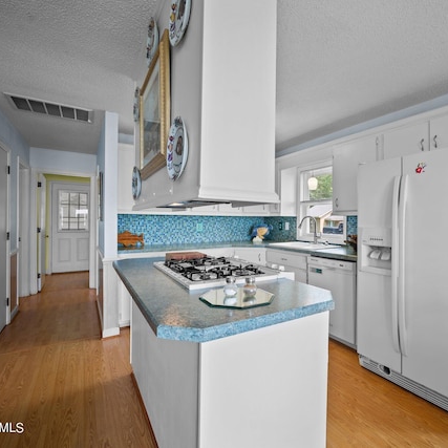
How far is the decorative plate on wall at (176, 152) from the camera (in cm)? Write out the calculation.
Edge pixels: (177, 116), (177, 179)
Real size ≈ 29.7 cm
Apparent size = 179 − 116 = 63 px
Focal length ≈ 290 px
Depth = focal length × real size / apparent size = 290 × 29.7 / 63 = 136.7 cm
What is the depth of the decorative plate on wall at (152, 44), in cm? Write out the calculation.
Edge pixels: (153, 18), (148, 65)
Real size ≈ 29.2 cm
Apparent size = √((153 − 148)² + (65 − 18)²) = 47 px
Depth = focal length × real size / apparent size = 290 × 29.2 / 47 = 180.2 cm
